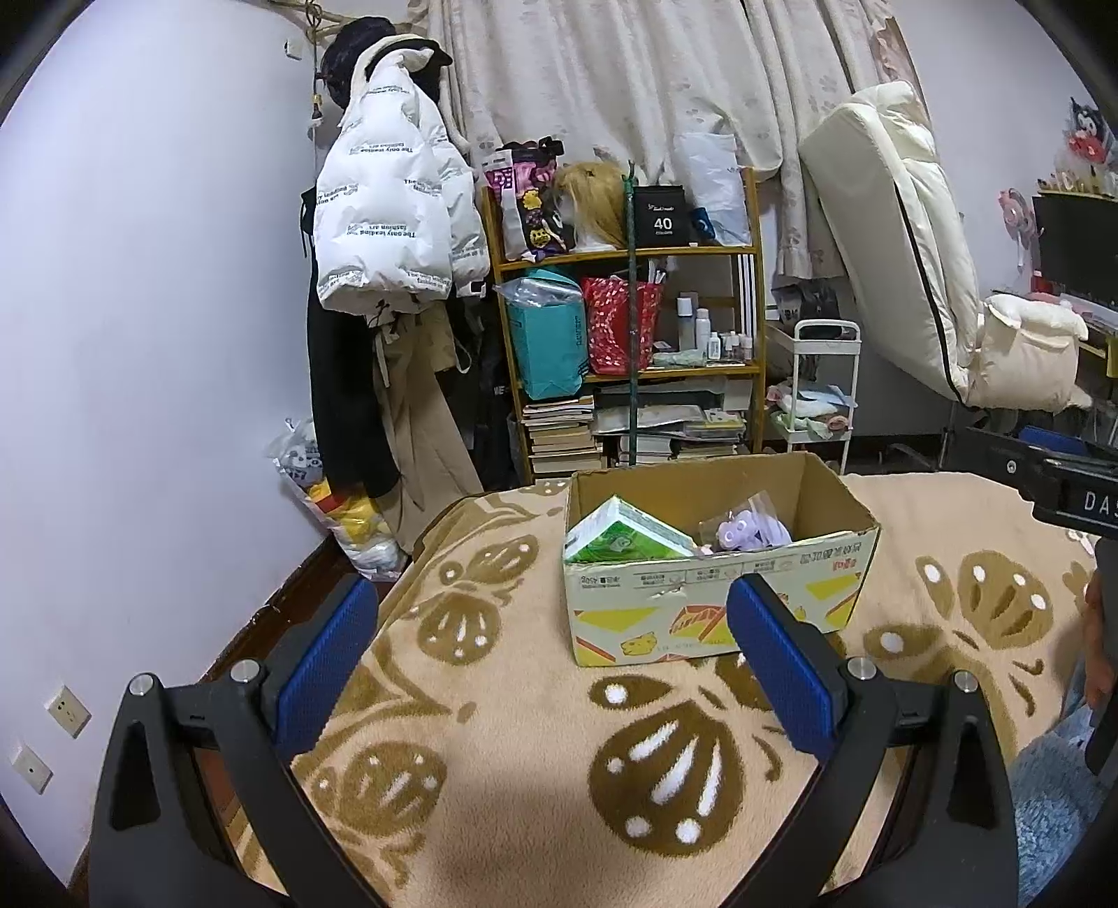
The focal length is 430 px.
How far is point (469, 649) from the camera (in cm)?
37.3
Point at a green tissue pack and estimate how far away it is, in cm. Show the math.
Location: (619, 531)
Endpoints: (627, 503), (629, 561)
Apparent size = √((629 − 627)² + (561 − 503)²) = 58 px
Physical size ≈ 3.8 cm
Distance from the camera = focal length × physical size ÷ apparent size = 430 × 3.8 ÷ 58 = 28.2 cm
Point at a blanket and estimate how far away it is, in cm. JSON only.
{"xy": [483, 770], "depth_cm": 25.0}
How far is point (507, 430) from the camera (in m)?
1.240
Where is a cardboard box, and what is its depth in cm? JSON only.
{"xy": [634, 612], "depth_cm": 29.0}
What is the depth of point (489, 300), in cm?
119.8
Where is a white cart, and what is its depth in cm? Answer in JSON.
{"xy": [801, 348], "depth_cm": 87.4}
